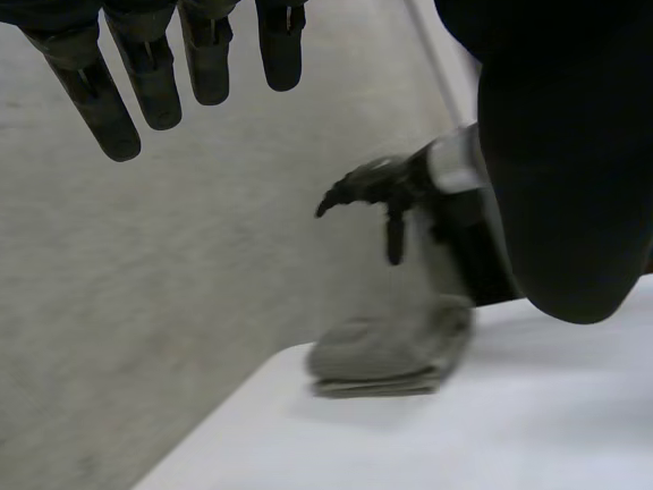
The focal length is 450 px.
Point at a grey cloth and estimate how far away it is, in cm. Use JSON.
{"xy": [404, 354], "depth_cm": 52.2}
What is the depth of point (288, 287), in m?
1.05
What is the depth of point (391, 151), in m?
1.73
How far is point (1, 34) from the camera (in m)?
0.69
